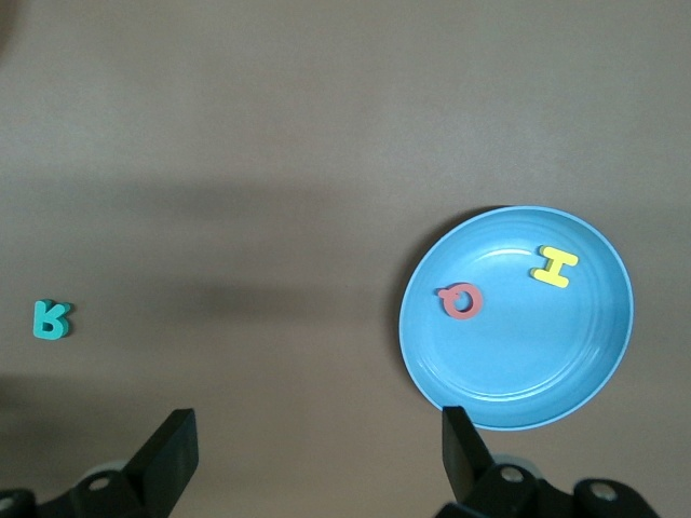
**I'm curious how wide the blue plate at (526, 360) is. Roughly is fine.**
~19 centimeters

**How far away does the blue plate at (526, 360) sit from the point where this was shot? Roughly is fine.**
~37 centimeters

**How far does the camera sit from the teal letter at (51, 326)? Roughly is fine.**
~37 centimeters

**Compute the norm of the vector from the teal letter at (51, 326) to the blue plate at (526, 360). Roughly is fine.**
~43 centimeters

